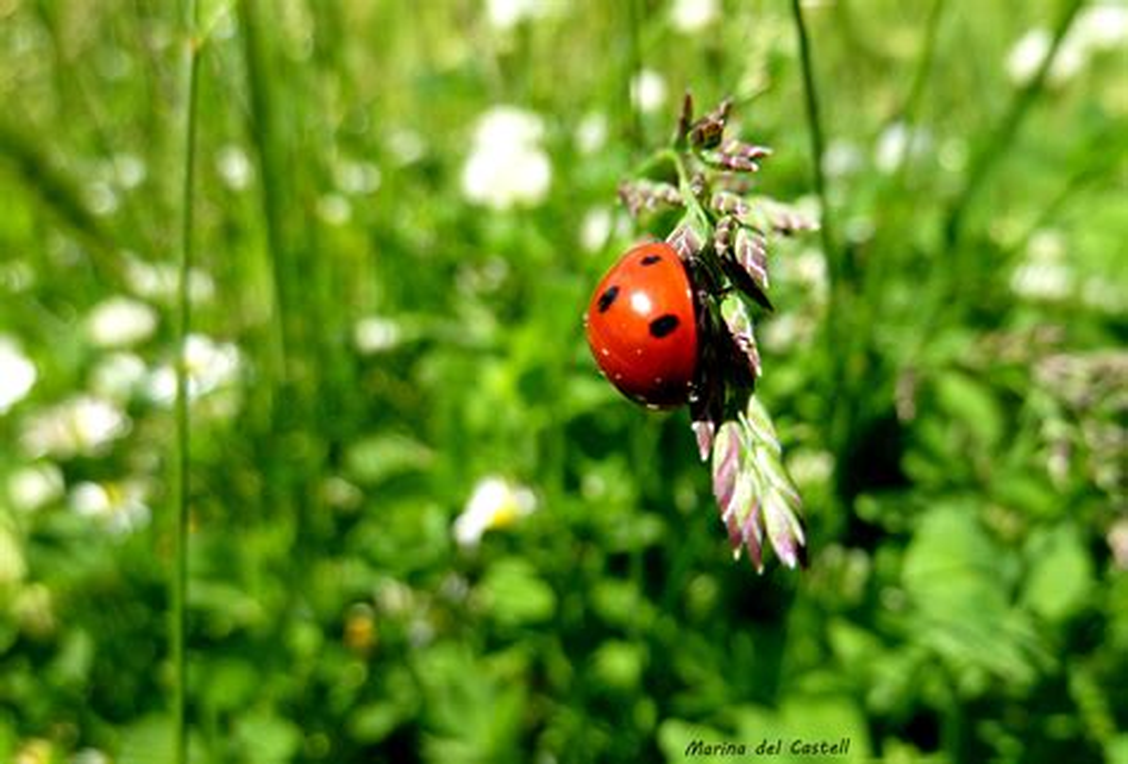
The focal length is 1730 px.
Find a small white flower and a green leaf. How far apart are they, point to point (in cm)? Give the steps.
Small white flower: pixel (74, 429), depth ~ 31.0 cm
Green leaf: pixel (1057, 572), depth ~ 23.3 cm
Offset in the image plane ~ 15.5 cm
Depth offset = 31.0 - 23.3 = 7.7 cm
Total distance = sqrt(offset in the image plane**2 + depth offset**2) = sqrt(15.5**2 + 7.7**2) = 17.3 cm
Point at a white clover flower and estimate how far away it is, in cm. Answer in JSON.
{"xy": [508, 160], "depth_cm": 32.1}
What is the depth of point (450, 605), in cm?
27.7
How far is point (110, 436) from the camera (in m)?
0.31
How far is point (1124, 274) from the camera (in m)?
0.31
